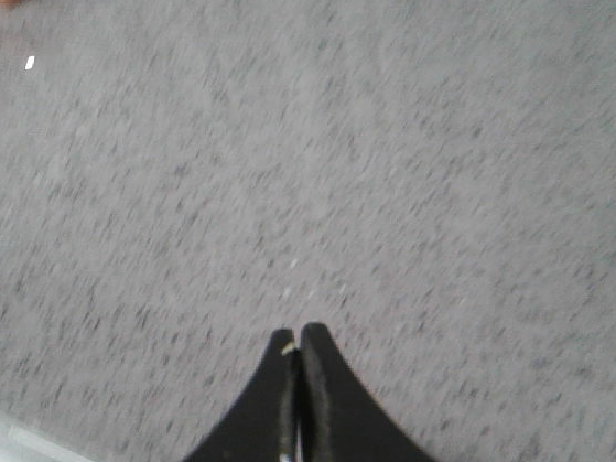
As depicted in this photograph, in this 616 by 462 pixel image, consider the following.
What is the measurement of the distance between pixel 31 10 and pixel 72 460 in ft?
1.193

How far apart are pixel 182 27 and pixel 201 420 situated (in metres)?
0.288

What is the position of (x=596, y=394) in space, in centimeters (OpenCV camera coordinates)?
(11.0, 6.2, 21.3)

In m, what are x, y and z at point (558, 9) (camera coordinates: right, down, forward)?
(0.161, -0.143, 0.354)

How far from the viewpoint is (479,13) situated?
0.363 m

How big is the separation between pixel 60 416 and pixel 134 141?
0.164m

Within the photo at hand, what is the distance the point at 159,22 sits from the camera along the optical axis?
15.80 inches

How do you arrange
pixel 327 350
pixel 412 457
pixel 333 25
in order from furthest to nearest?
1. pixel 333 25
2. pixel 327 350
3. pixel 412 457

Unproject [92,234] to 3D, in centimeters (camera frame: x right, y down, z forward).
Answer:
(-11.5, 0.2, 28.9)

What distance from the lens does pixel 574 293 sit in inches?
9.37

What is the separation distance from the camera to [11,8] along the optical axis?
438 mm

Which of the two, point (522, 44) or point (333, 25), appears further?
point (333, 25)

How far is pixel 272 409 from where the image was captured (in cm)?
8.1

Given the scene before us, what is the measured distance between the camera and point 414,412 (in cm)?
21.6

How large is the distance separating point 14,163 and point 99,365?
15.7 centimetres

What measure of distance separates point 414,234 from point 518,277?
0.164ft

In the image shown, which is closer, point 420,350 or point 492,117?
point 420,350

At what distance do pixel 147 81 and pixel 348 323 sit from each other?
0.224 metres

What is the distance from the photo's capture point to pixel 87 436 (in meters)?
0.226

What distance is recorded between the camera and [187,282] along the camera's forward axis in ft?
0.867

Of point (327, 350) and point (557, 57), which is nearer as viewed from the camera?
point (327, 350)

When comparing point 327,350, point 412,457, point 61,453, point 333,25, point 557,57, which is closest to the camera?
point 412,457

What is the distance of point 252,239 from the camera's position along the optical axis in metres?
0.275
